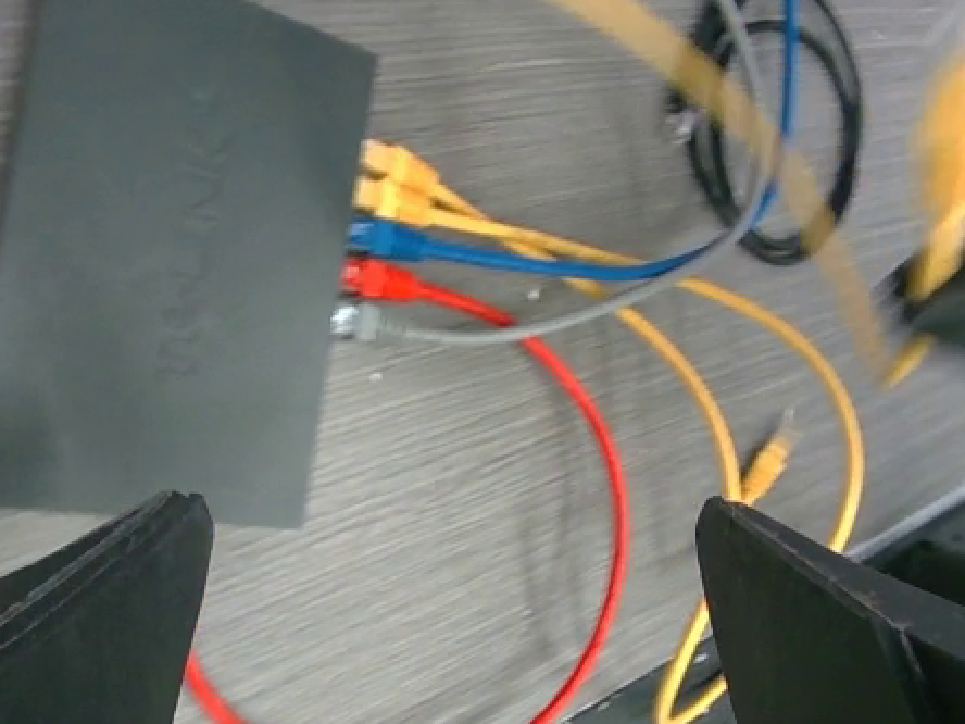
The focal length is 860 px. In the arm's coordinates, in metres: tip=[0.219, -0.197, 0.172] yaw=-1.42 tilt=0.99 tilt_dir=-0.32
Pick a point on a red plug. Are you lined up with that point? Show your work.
Red plug: at (374, 281)
Spot straight below the gripper: (207, 453)
Error right in the image ≈ 0.061 m
Error up in the image ≈ 0.055 m
Image right, in the arm's axes = (cos(yaw), sin(yaw)) = (cos(-1.42), sin(-1.42)) = (0.150, -0.989)
Image up, in the arm's axes = (-sin(yaw), cos(yaw)) = (0.989, 0.150)
Move = error right · image right + error up · image up = 0.061 · (0.150, -0.989) + 0.055 · (0.989, 0.150) = (0.064, -0.052) m
Goal = tip + move = (0.219, -0.197) + (0.064, -0.052) = (0.283, -0.249) m
Length of the move = √(0.064² + (-0.052)²) = 0.082 m
Lined up (within 0.02 m)? 0.082 ≥ 0.02, so no
